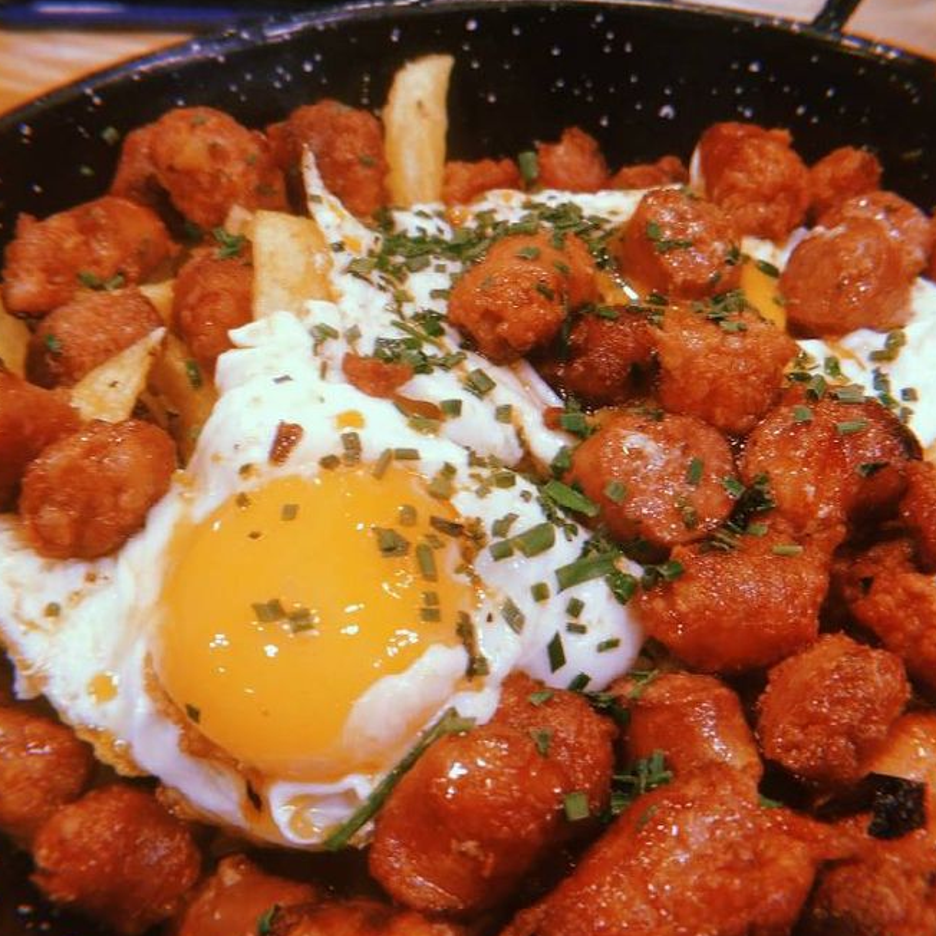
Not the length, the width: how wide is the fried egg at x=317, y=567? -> approximately 8.6 centimetres
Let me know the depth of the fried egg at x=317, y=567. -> approximately 22.7 centimetres
